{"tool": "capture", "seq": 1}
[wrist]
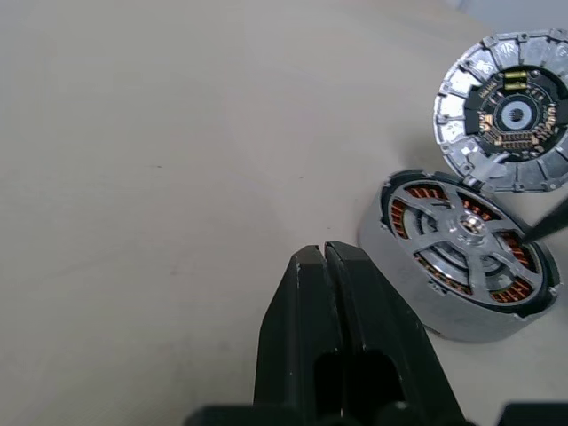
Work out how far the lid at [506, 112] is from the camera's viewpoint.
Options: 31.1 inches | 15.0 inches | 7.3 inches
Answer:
7.3 inches
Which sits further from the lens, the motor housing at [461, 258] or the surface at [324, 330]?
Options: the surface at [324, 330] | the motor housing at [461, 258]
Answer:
the motor housing at [461, 258]
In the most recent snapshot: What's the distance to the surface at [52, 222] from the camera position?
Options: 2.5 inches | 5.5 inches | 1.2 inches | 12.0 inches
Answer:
5.5 inches
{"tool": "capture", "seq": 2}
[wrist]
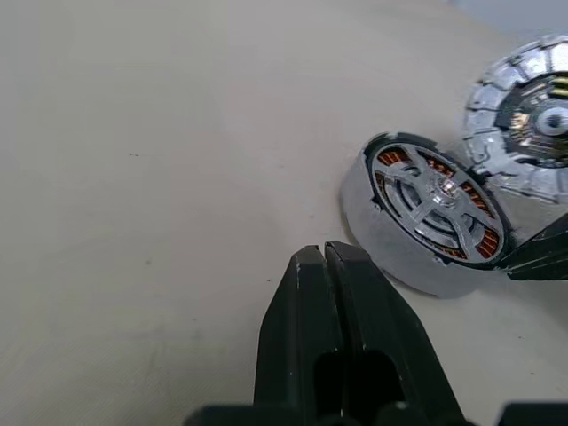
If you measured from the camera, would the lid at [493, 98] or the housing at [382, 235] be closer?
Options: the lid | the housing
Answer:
the housing
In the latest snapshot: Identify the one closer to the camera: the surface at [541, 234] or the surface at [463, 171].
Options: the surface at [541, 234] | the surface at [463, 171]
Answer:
the surface at [541, 234]
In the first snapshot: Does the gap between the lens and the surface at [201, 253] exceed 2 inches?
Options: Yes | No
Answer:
Yes
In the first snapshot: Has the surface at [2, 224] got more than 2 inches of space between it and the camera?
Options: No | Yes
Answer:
Yes
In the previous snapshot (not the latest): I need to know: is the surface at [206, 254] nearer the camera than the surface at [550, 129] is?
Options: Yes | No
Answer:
Yes
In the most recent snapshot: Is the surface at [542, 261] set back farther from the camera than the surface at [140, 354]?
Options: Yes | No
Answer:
Yes
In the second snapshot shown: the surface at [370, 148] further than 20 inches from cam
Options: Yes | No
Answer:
No
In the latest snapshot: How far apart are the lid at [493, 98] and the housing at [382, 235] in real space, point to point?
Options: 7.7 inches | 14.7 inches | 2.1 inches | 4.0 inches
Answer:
4.0 inches
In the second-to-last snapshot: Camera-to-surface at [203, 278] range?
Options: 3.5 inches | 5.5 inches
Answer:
5.5 inches
